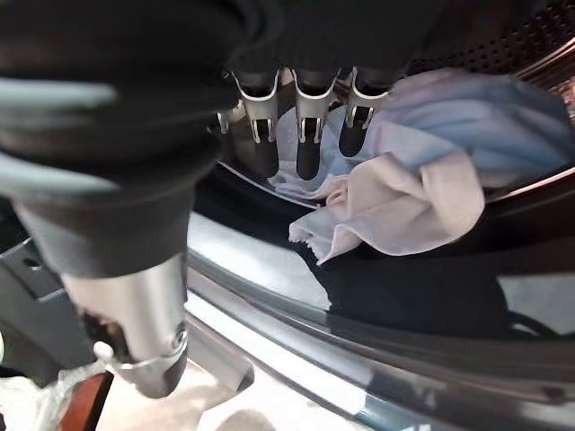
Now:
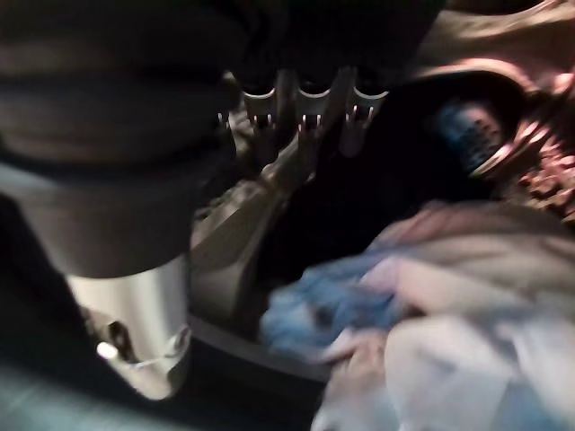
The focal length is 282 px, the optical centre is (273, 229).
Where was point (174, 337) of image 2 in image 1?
on the gripper
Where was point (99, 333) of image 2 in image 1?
on the gripper
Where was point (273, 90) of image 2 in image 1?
on the gripper
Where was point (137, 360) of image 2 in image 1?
on the gripper
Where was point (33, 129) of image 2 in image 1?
on the gripper
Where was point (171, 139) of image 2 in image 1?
on the gripper
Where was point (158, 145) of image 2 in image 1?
on the gripper
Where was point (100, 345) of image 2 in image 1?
on the gripper
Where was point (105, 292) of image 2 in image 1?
on the gripper
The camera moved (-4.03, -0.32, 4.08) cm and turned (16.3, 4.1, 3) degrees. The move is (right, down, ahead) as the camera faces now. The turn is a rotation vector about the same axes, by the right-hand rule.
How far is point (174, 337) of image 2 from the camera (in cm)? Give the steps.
Match in image 1: it moves with the camera, so can't triangulate
Depth by eye ≈ 7.9 cm
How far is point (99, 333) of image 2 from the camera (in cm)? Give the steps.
Match in image 1: it moves with the camera, so can't triangulate
Depth by eye ≈ 7.1 cm
